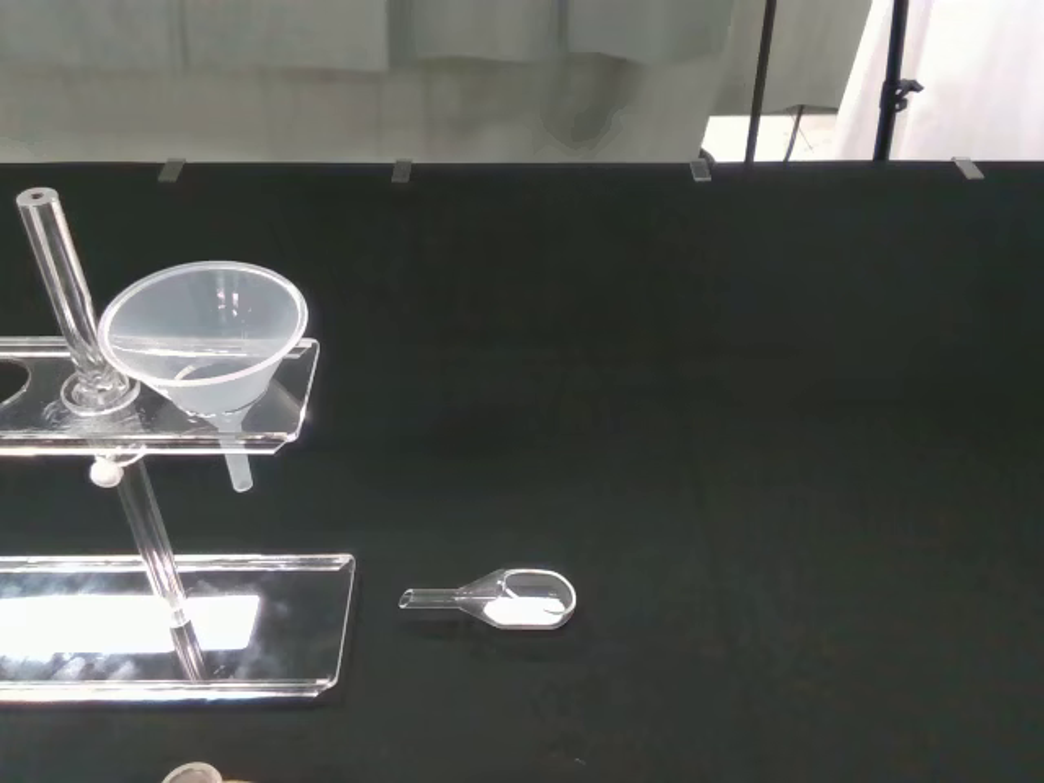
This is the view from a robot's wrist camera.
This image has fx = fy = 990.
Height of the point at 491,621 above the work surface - 0.0 inches
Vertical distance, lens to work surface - 19.4 inches
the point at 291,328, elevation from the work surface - 8.6 inches
